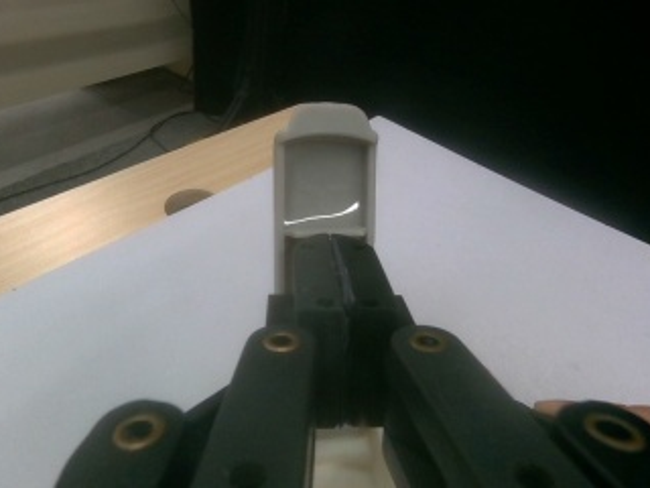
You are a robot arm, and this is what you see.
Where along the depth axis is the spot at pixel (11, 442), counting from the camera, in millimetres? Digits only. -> 197
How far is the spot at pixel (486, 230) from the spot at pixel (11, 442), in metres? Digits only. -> 0.355
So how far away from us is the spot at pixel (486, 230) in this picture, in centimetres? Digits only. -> 38.2
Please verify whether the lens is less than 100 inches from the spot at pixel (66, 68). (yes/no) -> Yes
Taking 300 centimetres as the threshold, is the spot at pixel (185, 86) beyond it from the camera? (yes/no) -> No
